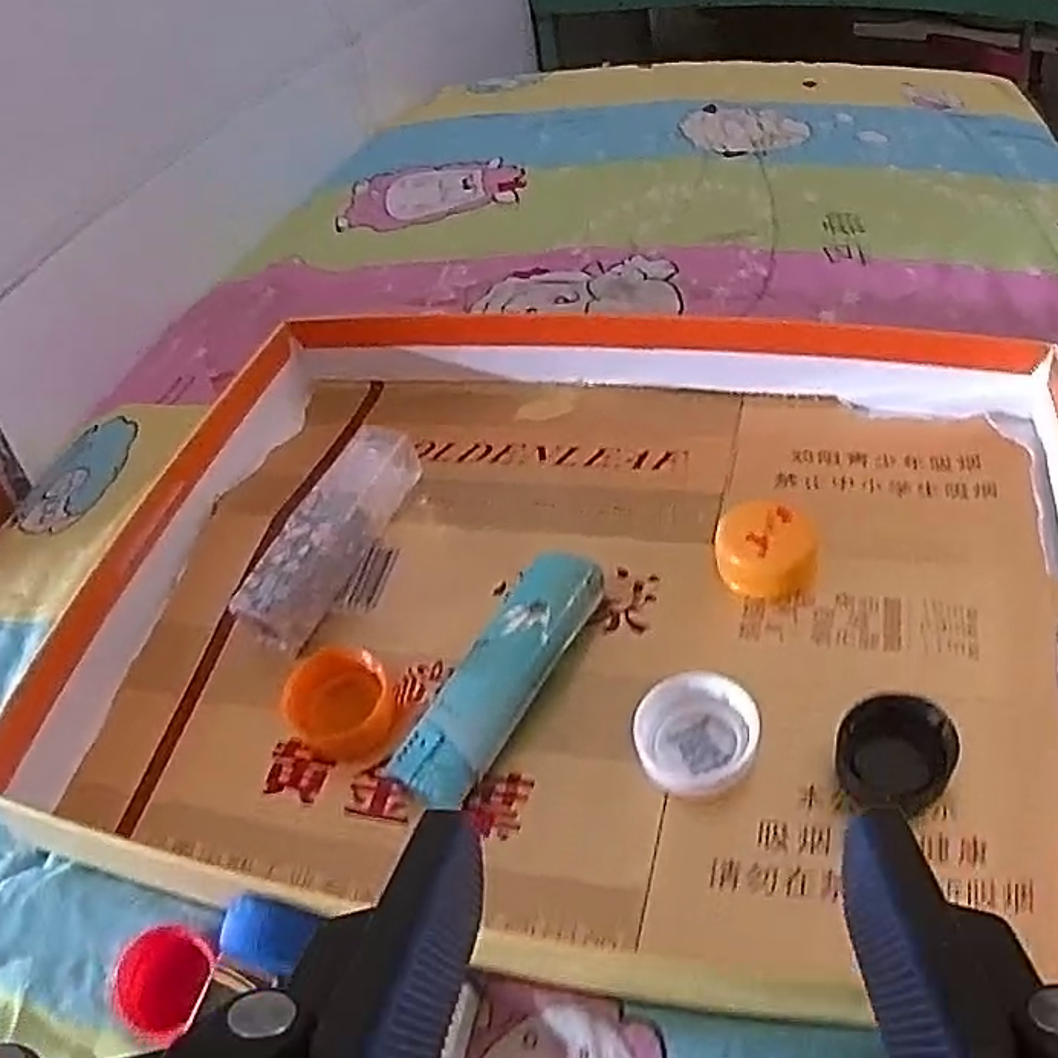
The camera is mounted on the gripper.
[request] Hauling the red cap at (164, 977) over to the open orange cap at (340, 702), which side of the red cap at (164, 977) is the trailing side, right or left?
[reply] Left
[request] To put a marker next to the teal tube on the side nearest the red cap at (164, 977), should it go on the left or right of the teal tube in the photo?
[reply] Left
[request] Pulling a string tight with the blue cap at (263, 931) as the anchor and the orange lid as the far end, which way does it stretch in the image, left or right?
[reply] Right
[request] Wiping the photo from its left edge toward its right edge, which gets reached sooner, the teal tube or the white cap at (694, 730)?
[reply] The teal tube
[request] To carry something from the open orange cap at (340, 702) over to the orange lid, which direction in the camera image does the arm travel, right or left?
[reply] Right
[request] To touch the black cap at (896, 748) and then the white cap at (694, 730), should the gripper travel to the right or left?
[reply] Left
